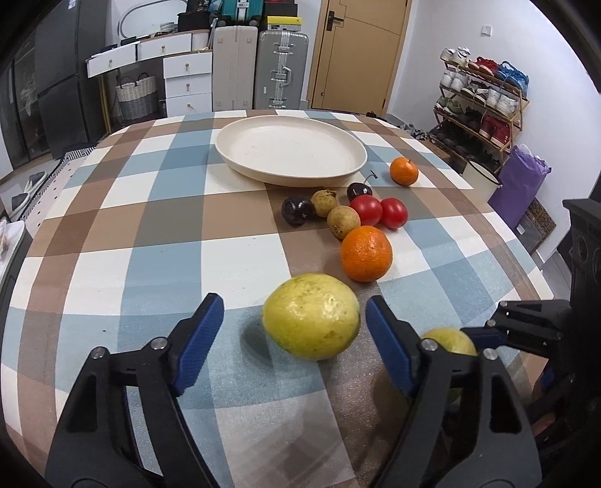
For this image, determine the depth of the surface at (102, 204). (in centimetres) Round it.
~22 centimetres
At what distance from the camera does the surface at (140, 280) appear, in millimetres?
~171 millimetres
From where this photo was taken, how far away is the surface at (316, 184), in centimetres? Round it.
~27 centimetres
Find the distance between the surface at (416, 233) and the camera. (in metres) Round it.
~0.27 metres
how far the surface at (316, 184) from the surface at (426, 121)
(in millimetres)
~2641 millimetres
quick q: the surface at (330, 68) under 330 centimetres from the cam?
yes
